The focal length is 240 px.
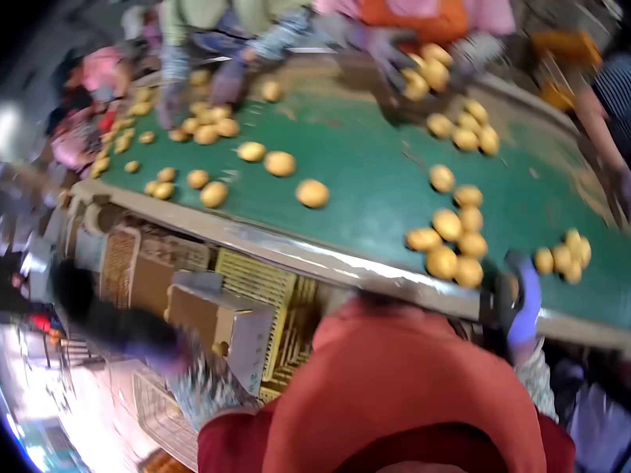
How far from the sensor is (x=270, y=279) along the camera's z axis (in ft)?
2.883

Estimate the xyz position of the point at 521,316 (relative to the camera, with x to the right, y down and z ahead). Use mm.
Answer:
(284, 110, 232)

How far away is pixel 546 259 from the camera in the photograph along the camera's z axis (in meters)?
0.322

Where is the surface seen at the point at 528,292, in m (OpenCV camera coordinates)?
(0.294, 0.075, 0.231)

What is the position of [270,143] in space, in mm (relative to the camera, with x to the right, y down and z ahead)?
(-107, -217, 534)

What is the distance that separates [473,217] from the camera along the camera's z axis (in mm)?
367

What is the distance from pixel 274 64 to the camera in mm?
573

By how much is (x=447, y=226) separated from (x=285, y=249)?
0.288m

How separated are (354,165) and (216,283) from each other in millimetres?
710

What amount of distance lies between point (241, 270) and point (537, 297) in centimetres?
91.6

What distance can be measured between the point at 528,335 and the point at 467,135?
405 mm

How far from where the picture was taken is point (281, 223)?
499 millimetres

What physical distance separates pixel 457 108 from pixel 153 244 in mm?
1086

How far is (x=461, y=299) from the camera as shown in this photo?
0.345m

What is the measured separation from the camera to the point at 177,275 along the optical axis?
2.822ft

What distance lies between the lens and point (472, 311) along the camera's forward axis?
33.7 cm

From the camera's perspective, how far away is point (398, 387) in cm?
19.2
